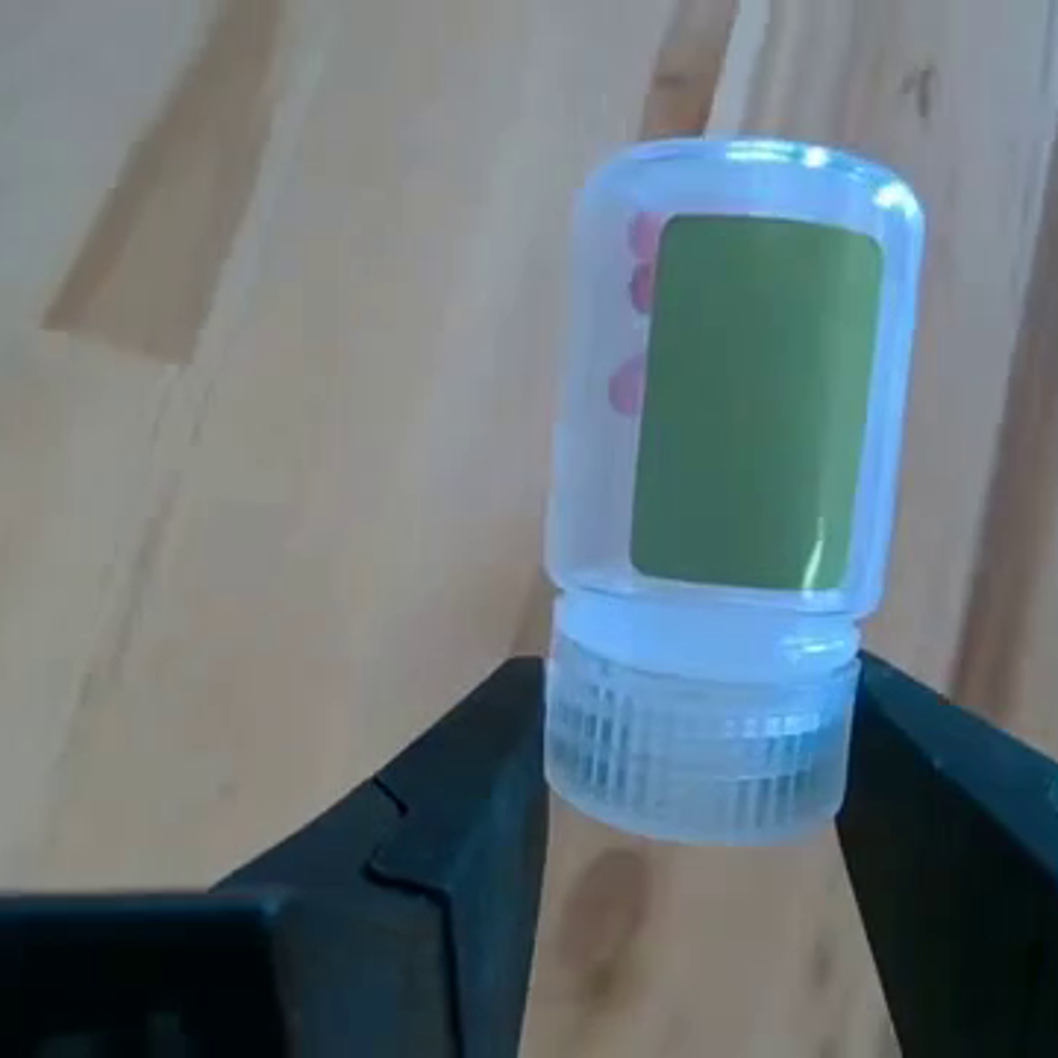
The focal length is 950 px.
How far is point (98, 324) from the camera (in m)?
0.20
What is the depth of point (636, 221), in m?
0.08
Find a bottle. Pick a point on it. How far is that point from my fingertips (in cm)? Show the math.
Where the fingertips would meet: at (695, 691), depth: about 10.9 cm
Bottle: at (745, 236), depth: about 8.1 cm
Ahead = object depth - fingertip depth = 8.1 - 10.9 = -2.8 cm
Right of the fingertips: about 0.1 cm
Down from the fingertips: about -4.3 cm
Total distance = sqrt(ahead^2 + right^2 + down^2) = sqrt((-2.8)^2 + 0.1^2 + (-4.3)^2) = 5.1 cm
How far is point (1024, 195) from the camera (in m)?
0.24
